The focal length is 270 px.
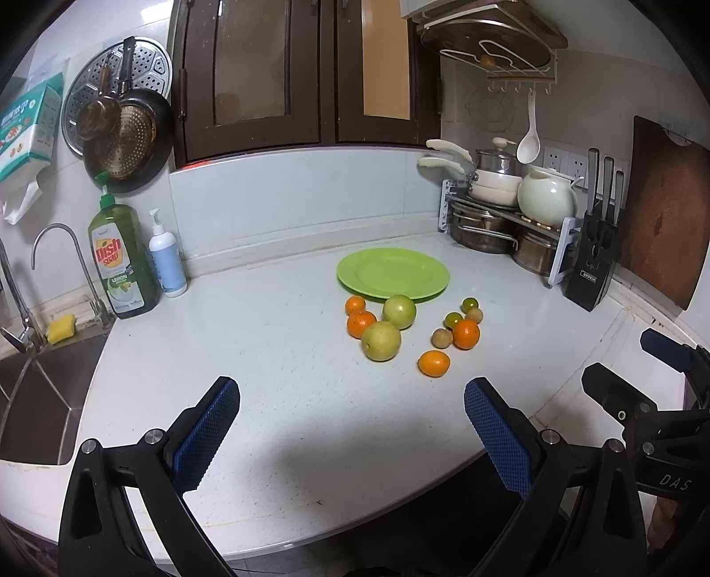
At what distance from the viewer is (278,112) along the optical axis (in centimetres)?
54.1

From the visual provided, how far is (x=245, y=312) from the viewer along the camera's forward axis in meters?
0.44

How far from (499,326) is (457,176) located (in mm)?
570

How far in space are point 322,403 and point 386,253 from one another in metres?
0.41

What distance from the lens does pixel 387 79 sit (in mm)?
590

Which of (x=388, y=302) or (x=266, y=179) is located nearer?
(x=388, y=302)

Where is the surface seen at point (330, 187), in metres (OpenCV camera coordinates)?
(-0.052, -0.277, 0.621)

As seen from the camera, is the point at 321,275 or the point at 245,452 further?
the point at 321,275

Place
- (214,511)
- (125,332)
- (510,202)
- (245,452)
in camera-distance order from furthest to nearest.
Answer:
1. (510,202)
2. (125,332)
3. (245,452)
4. (214,511)

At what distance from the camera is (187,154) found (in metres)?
0.48

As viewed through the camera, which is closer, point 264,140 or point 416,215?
point 264,140

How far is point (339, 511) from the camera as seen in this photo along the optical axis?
183 mm

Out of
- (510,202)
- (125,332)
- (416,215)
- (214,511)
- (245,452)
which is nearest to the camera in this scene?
(214,511)

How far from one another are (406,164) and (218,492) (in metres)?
0.79

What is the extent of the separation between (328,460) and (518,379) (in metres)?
0.26

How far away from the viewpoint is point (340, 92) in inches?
21.83

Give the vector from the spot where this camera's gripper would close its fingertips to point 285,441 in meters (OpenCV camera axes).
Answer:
(-0.067, 0.108, 0.115)

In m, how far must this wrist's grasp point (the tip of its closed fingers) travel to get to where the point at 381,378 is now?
0.20

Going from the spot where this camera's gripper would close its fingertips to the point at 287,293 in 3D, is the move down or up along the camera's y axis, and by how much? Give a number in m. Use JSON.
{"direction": "up", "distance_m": 0.049}

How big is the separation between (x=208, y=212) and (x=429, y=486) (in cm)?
62.5

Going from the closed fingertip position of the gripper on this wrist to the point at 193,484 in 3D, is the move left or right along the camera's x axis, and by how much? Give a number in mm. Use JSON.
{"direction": "left", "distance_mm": 50}

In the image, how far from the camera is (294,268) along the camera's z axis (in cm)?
58.6

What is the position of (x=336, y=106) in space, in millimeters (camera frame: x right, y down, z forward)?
(-40, -504, 576)

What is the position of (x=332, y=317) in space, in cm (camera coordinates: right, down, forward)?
(-3.0, 2.6, 43.1)

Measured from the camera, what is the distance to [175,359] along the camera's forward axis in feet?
1.10

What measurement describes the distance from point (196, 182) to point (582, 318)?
2.829 ft

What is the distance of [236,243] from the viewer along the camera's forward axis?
1.925ft
